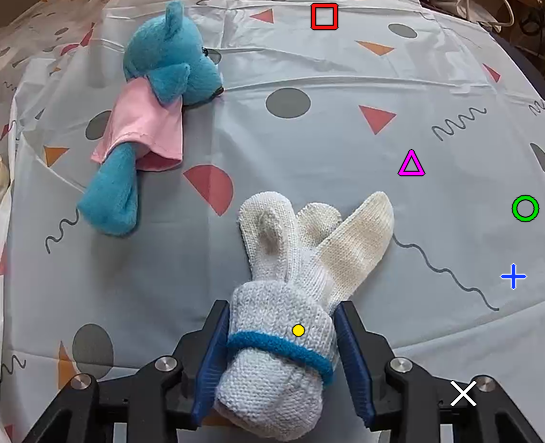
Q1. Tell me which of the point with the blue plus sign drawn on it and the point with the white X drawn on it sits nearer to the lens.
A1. The point with the white X drawn on it.

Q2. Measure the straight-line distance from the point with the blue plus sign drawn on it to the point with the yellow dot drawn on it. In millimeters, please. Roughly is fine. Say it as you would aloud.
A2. One hundred forty-two millimetres.

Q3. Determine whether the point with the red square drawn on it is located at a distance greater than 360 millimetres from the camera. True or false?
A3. False.

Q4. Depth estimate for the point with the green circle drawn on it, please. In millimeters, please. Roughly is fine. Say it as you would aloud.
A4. One hundred forty-nine millimetres.

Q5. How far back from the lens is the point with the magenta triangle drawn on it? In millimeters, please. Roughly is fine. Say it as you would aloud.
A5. One hundred sixty-nine millimetres.

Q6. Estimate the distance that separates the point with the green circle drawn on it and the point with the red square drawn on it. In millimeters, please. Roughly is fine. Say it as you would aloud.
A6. Two hundred fifty-six millimetres.

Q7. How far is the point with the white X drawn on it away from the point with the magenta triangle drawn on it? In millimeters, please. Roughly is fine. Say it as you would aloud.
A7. One hundred forty-three millimetres.

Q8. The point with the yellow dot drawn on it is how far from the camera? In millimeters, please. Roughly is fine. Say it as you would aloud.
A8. Ninety-four millimetres.

